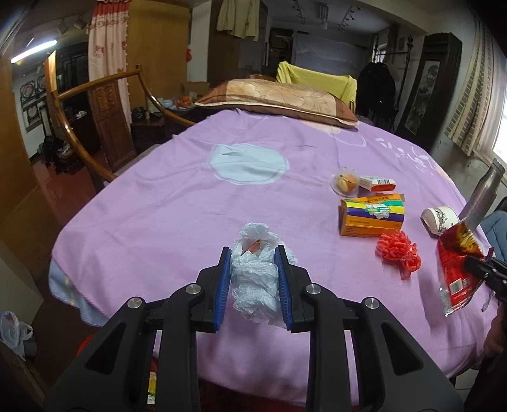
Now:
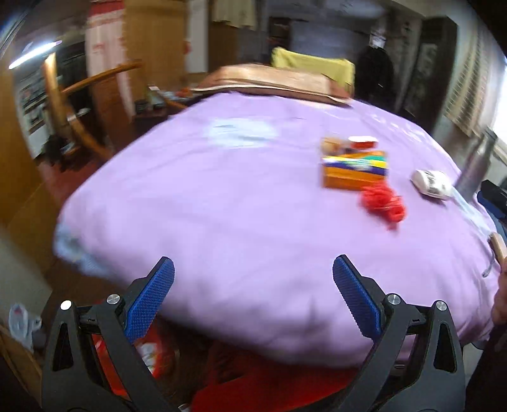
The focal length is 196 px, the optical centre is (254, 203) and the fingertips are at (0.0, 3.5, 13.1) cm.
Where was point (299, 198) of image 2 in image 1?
[317, 252]
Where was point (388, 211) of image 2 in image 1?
[403, 262]
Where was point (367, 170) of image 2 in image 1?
[386, 217]
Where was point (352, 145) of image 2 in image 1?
[370, 187]
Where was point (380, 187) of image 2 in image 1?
[398, 237]
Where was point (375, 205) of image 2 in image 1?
[392, 256]
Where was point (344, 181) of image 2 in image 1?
[363, 229]
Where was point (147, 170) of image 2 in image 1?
[144, 208]
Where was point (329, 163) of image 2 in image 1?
[351, 211]
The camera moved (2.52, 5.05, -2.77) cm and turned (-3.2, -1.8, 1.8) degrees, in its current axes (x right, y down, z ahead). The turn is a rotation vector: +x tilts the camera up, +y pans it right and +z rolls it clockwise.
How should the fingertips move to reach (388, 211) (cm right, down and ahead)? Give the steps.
In image 1: (403, 262)
Lens distortion: too large to triangulate
Depth by eye ≈ 21.9 cm
Right of the camera ≈ 18.1 cm
Down from the camera ≈ 1.1 cm
From the fingertips = (right, down, depth) − fingertips = (18.1, 1.1, 21.9) − (0.0, 3.5, 13.1) = (18.1, -2.4, 8.8) cm
If I closed now, would that point be between the fingertips? no
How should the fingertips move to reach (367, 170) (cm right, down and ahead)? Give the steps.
In image 1: (386, 217)
Lens distortion: too large to triangulate
Depth by eye ≈ 25.1 cm
Right of the camera ≈ 16.7 cm
Down from the camera ≈ -4.9 cm
From the fingertips = (right, down, depth) − fingertips = (16.7, -4.9, 25.1) − (0.0, 3.5, 13.1) = (16.7, -8.4, 12.0) cm
If I closed now, would that point be between the fingertips? no
